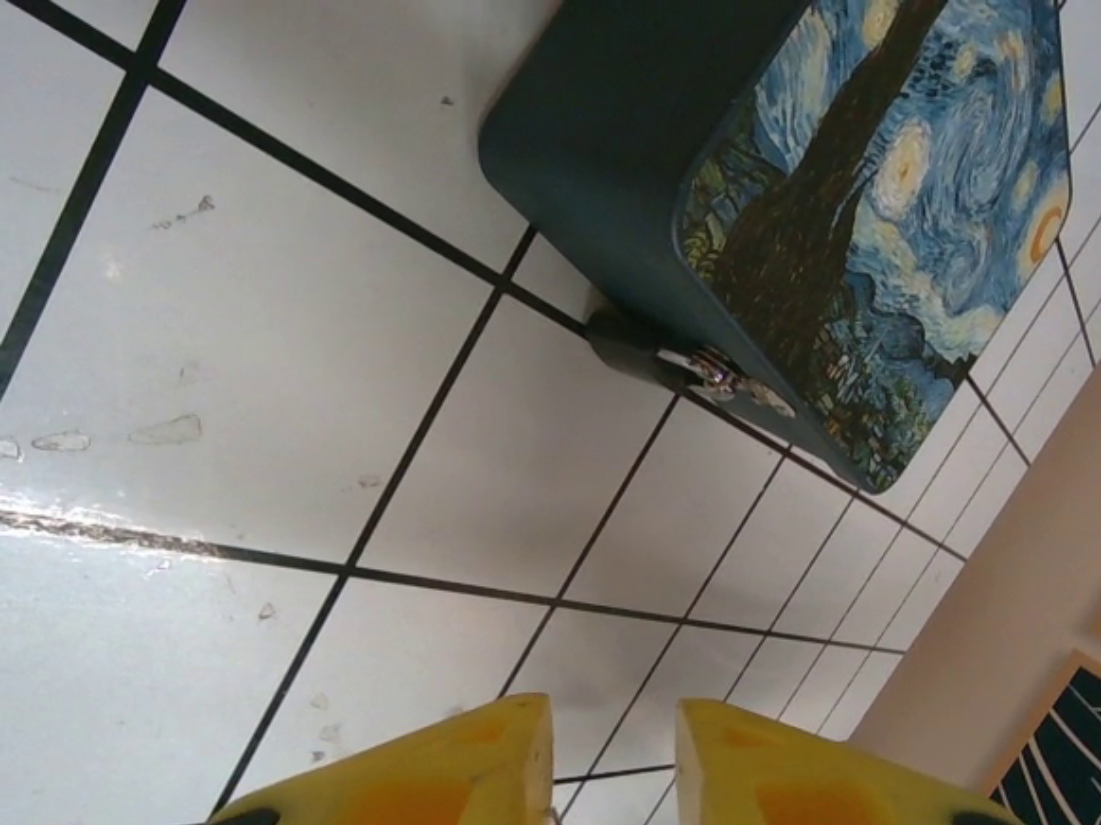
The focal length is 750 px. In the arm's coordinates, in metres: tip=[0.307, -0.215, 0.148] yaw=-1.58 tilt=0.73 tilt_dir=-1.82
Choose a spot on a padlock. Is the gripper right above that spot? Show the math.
Padlock: at (716, 373)
Where the gripper would land: (237, 349)
Gap right in the image ≈ 0.115 m
Gap up in the image ≈ -0.027 m
Image right, in the arm's axes = (cos(yaw), sin(yaw)) = (cos(-1.58), sin(-1.58)) = (-0.009, -1.000)
Image up, in the arm's axes = (-sin(yaw), cos(yaw)) = (1.000, -0.009)
Move = gap right × image right + gap up × image up = 0.115 × (-0.009, -1.000) + (-0.027) × (1.000, -0.009) = (-0.028, -0.115) m
Target = tip + move = (0.307, -0.215) + (-0.028, -0.115) = (0.279, -0.330) m
Distance to move = √((-0.028)² + (-0.115)²) = 0.118 m
Lined up (within 0.02 m)? 0.118 ≥ 0.02, so no
